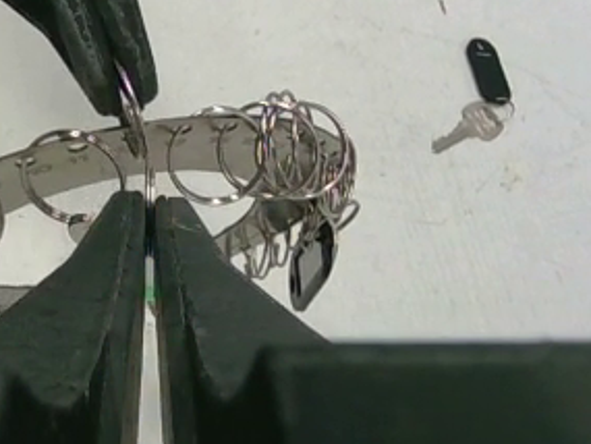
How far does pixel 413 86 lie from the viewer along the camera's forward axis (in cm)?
51.7

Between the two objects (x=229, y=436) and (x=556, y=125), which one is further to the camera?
(x=556, y=125)

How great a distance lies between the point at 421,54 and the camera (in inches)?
20.80

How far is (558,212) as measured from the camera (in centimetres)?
51.3

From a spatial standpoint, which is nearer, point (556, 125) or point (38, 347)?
point (38, 347)

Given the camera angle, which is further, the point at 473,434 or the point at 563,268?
the point at 563,268

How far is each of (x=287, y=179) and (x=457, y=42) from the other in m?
0.385

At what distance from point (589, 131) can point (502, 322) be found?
5.86 inches

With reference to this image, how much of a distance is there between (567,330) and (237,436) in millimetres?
464

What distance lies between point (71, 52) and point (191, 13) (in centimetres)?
34.6

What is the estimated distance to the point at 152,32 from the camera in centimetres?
47.9

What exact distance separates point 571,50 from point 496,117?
0.282ft

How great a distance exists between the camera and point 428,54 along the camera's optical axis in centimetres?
53.0

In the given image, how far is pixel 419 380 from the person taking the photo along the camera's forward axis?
0.035 metres

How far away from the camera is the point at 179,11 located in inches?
19.27

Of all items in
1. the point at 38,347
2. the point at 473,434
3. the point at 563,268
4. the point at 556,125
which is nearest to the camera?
the point at 473,434

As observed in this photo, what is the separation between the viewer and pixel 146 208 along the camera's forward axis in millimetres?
149

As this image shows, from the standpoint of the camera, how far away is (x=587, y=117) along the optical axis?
547 millimetres

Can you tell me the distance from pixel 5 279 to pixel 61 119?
0.096 metres

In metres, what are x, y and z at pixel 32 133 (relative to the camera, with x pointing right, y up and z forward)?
(-0.144, 0.047, 0.432)

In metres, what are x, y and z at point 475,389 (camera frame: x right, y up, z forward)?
(0.007, -0.006, 0.035)

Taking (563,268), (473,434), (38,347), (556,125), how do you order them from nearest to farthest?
(473,434), (38,347), (563,268), (556,125)

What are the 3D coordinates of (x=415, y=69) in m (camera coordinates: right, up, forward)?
(0.075, 0.096, 0.523)
